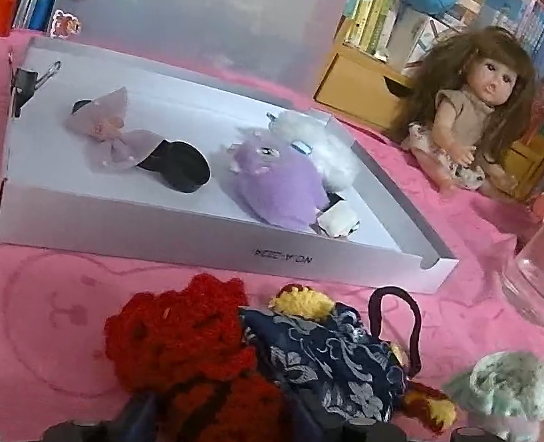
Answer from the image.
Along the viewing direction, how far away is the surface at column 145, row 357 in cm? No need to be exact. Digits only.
14

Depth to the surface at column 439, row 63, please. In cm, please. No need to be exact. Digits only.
62

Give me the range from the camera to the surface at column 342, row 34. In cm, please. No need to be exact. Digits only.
59

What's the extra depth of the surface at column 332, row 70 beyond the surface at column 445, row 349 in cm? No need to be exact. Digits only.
31

